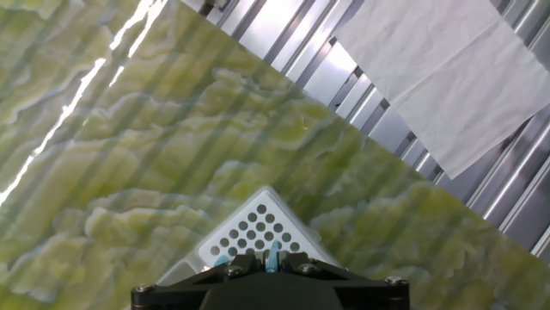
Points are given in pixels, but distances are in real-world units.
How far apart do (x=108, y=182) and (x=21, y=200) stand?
8.8 centimetres

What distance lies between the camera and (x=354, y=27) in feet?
1.252

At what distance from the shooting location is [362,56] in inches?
15.00

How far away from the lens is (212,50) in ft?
1.257

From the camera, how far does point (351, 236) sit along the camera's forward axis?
378mm

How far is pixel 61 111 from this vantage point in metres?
0.385

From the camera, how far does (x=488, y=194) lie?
0.378 m

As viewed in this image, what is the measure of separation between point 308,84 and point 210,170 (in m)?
0.127

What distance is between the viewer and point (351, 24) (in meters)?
0.382

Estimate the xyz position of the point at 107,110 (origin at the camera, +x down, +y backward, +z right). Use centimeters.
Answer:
(-4.0, -38.4, -16.7)

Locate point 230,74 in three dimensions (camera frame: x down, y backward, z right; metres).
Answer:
(-0.076, -0.383, -0.046)

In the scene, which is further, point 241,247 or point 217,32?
point 217,32

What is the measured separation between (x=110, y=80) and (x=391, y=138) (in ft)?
0.925

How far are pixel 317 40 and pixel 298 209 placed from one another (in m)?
0.167

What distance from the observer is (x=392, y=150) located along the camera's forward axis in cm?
37.9

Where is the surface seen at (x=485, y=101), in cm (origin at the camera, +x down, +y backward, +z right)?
(-4.9, -37.8, 20.1)

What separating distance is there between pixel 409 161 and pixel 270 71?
0.162 meters

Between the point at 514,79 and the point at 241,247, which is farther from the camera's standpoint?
the point at 514,79

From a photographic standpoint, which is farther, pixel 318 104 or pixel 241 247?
pixel 318 104

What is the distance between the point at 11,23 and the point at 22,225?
7.88 inches

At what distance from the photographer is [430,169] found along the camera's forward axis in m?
0.379
